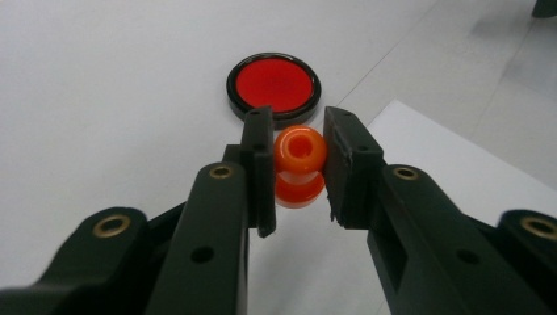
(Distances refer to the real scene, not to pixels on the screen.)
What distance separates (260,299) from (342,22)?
0.252 meters

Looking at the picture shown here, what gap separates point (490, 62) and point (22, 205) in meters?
0.370

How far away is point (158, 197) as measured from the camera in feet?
0.543

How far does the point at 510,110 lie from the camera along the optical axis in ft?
0.747

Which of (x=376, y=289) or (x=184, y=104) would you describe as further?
(x=184, y=104)

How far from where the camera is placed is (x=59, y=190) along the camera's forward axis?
6.40 inches

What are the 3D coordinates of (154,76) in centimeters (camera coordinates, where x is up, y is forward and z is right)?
(6.2, 21.7, -9.5)

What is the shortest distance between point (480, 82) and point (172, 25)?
0.273m

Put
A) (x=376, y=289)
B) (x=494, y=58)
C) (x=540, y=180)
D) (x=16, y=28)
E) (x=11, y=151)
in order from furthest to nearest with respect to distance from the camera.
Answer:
(x=494, y=58) → (x=16, y=28) → (x=540, y=180) → (x=11, y=151) → (x=376, y=289)

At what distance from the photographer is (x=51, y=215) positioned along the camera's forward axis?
155mm

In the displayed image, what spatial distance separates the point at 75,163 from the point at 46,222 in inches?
1.48

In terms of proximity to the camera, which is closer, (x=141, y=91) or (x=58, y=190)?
(x=58, y=190)

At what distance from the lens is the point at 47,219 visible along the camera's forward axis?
0.153 m

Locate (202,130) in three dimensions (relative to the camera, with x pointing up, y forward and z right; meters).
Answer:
(0.018, 0.194, -0.051)

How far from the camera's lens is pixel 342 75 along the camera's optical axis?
234mm

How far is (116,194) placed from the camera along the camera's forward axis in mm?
164

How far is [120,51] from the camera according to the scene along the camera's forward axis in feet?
0.750

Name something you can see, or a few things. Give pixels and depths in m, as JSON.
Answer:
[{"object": "red disc", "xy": [273, 84], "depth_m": 0.207}]
